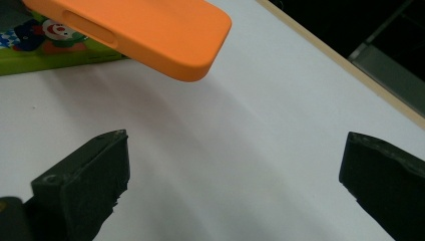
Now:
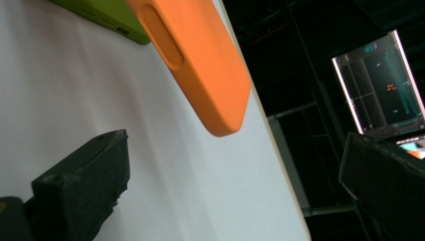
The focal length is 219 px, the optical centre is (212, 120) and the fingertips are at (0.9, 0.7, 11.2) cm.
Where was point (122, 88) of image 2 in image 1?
[148, 96]
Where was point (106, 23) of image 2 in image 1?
[111, 57]
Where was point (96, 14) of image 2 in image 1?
[100, 55]
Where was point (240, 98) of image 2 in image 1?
[208, 36]
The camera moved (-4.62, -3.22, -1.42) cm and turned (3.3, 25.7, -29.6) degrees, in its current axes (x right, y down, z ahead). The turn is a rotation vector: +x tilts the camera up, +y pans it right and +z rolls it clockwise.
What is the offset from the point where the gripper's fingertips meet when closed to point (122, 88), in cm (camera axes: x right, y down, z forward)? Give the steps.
Same point in image 1: (148, 96)
Lens distortion: small
Without the rotation = (148, 96) rotated by (-3.3, -25.7, 29.6) degrees = (47, 39)
Shift in x = 47 - 122 = -75 px
Pixels from centre = 47 - 212 = -165 px
Depth = (focal length * move right - pixels from centre * move ahead) / shift = (219 * (-4.62) - (-165) * (-1.42)) / (-75) = (-1011.78 - 234.3) / (-75) = -1246.08 / (-75) = 16.6 cm
Right of the camera = (x - centre x) * depth / focal length = (122 - 212) * 16.6 / 219 = -6.8 cm
Down from the camera = (y - centre y) * depth / focal length = (88 - 120) * 16.6 / 219 = -2.4 cm
Offset = (right, down, depth) - fingertips = (-6.8, -2.4, 16.6) - (0.9, 0.7, 11.2) = (-7.7, -3.1, 5.4) cm
Between the fingers? no
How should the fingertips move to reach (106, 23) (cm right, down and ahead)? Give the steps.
Same point in image 1: (111, 57)
Lens distortion: small
Without the rotation = (111, 57) rotated by (-3.3, -25.7, 29.6) degrees = (25, -33)
Shift in x = 25 - 106 = -81 px
Pixels from centre = 25 - 212 = -187 px
Depth = (focal length * move right - pixels from centre * move ahead) / shift = (219 * (-4.62) - (-187) * (-1.42)) / (-81) = (-1011.78 - 265.54) / (-81) = -1277.32 / (-81) = 15.8 cm
Right of the camera = (x - centre x) * depth / focal length = (106 - 212) * 15.8 / 219 = -7.6 cm
Down from the camera = (y - centre y) * depth / focal length = (23 - 120) * 15.8 / 219 = -7.0 cm
Offset = (right, down, depth) - fingertips = (-7.6, -7.0, 15.8) - (0.9, 0.7, 11.2) = (-8.5, -7.7, 4.6) cm
Between the fingers? no
